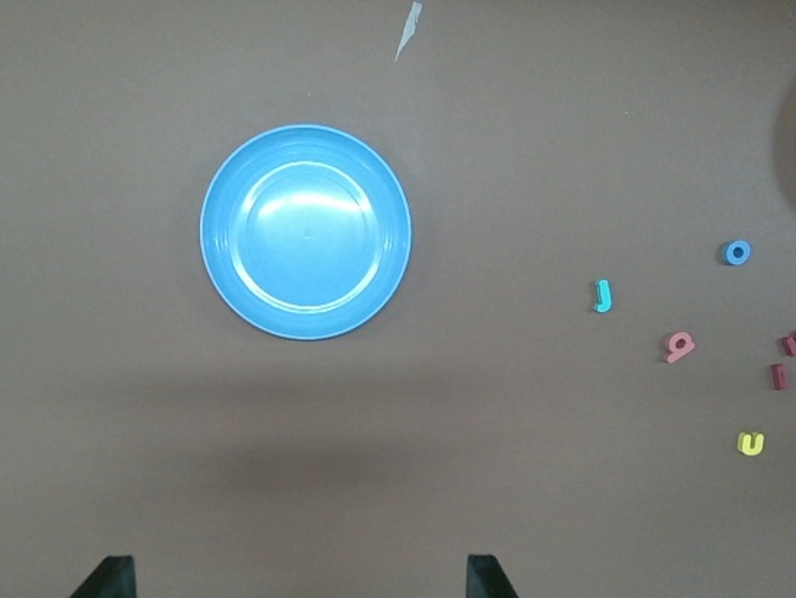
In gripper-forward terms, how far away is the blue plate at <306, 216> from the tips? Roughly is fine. 0.39m.
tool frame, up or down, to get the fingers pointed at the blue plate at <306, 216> Up.
